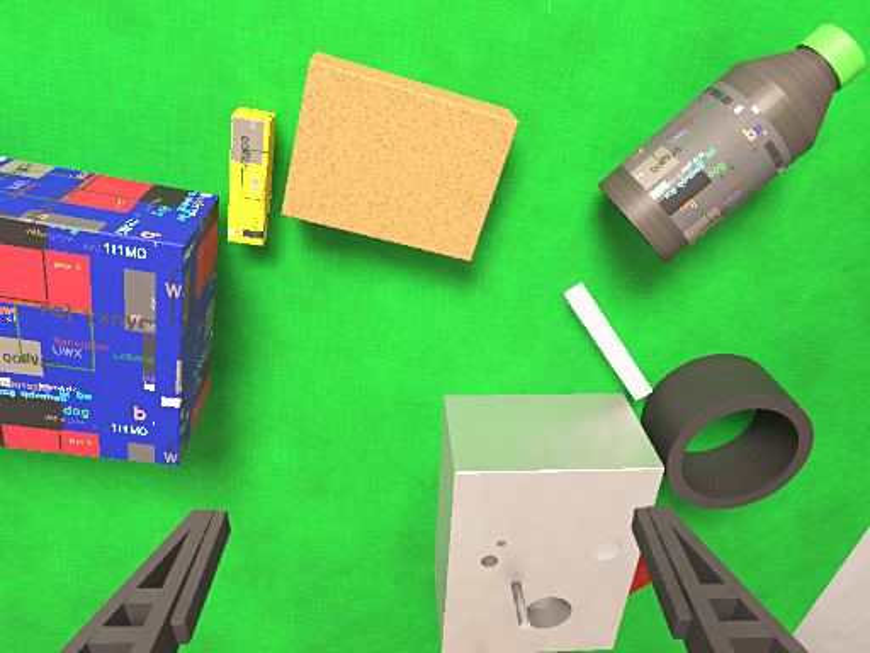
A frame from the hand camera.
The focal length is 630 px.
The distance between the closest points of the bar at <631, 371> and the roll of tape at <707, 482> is 0.006 meters.
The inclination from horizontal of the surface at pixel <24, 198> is 90 deg.
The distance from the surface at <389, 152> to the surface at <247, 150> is 0.072 meters.
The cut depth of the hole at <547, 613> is 0.015 meters.
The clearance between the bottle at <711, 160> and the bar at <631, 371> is 0.044 meters.
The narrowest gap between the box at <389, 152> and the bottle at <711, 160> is 0.054 meters.
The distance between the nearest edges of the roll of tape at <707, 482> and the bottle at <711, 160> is 0.101 meters.
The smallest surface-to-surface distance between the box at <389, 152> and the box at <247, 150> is 0.010 meters.
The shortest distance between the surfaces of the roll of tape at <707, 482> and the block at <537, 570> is 0.016 meters.
